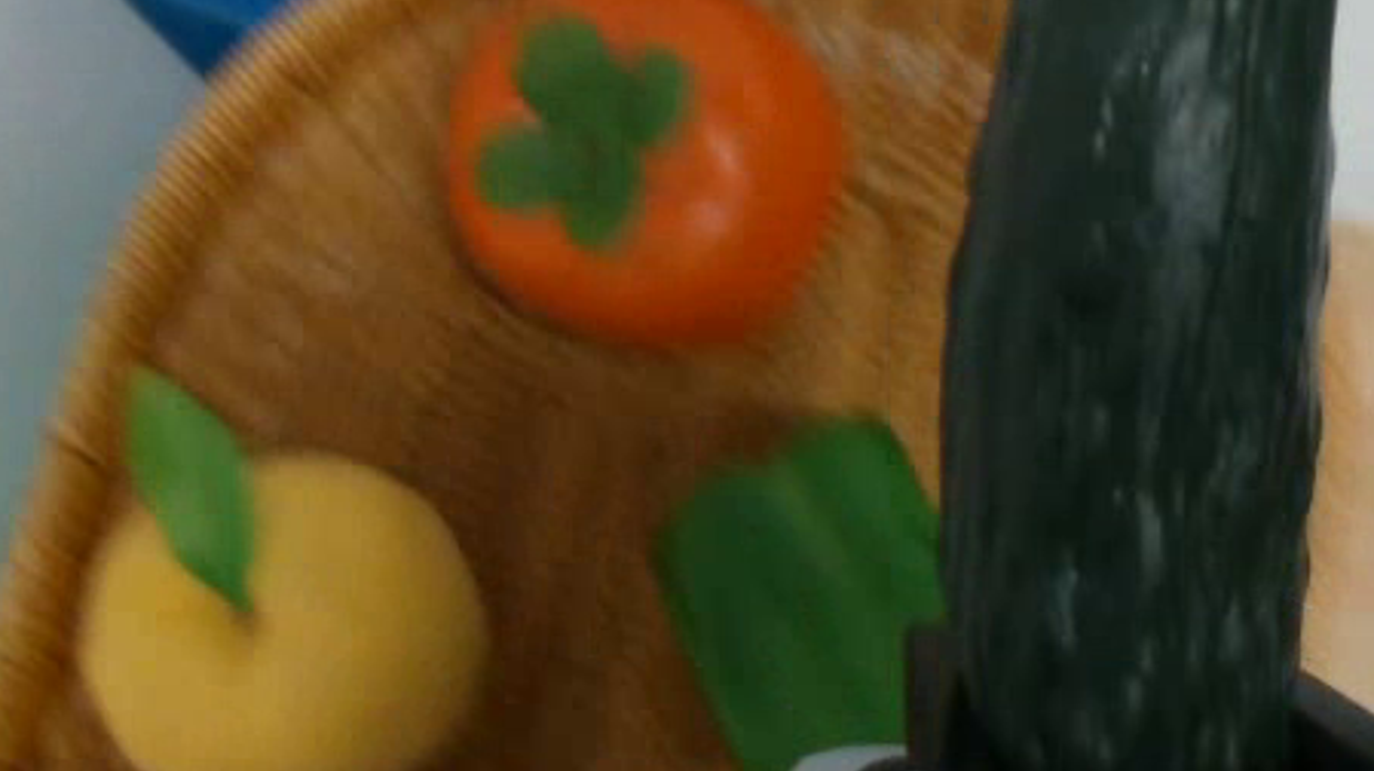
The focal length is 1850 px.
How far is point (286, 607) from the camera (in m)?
0.38
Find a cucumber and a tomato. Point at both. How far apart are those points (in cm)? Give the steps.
Cucumber: at (1142, 255), depth ~ 14.5 cm
Tomato: at (647, 169), depth ~ 39.4 cm
Offset across the image ~ 7.9 cm
Depth offset = 39.4 - 14.5 = 24.9 cm
Distance = sqrt(offset across the image**2 + depth offset**2) = sqrt(7.9**2 + 24.9**2) = 26.1 cm
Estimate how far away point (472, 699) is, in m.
0.43
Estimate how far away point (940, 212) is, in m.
0.45
